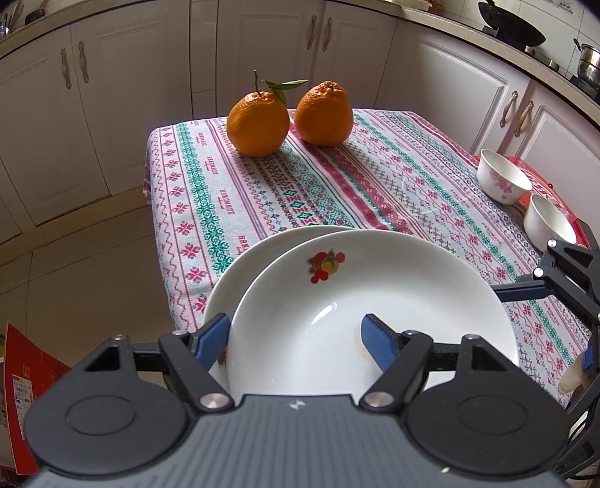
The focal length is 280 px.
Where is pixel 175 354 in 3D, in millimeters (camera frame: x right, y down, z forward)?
(-40, 33, 81)

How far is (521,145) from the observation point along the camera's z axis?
0.643 metres

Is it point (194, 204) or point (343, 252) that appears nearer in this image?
point (343, 252)

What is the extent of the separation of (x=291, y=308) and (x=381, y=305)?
58mm

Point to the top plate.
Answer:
(375,293)

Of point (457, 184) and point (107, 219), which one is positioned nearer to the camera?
point (457, 184)

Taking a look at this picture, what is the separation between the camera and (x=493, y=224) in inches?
12.98

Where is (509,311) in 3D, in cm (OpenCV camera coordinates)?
(23.1, 6.4, 23.6)

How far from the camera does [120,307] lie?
0.755 m

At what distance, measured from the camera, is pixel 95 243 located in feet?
2.856

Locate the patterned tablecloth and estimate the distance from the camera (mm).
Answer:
(375, 180), 341 mm

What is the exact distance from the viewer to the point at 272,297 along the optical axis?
0.502 feet

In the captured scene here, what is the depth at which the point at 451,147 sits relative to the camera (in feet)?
1.528

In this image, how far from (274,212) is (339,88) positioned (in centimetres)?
19.5

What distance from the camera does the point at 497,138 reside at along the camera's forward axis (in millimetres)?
709

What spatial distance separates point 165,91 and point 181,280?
32.08 inches

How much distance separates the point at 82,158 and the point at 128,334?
615 millimetres

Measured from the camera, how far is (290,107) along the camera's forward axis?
1.007 meters

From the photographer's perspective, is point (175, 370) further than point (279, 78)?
No
